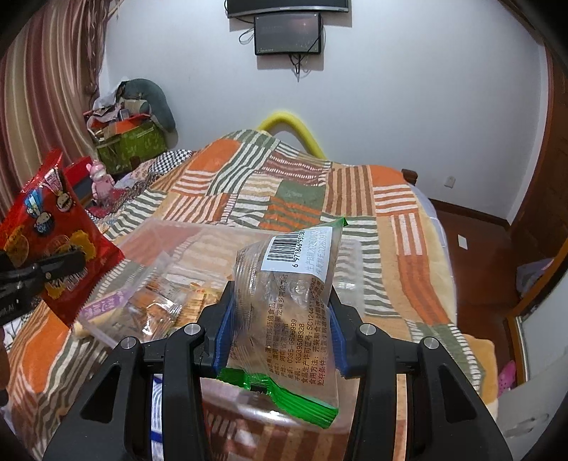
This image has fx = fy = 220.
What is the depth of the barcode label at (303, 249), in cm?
10.5
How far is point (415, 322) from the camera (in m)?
0.20
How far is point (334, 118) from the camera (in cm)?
119.5
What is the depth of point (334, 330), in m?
0.08
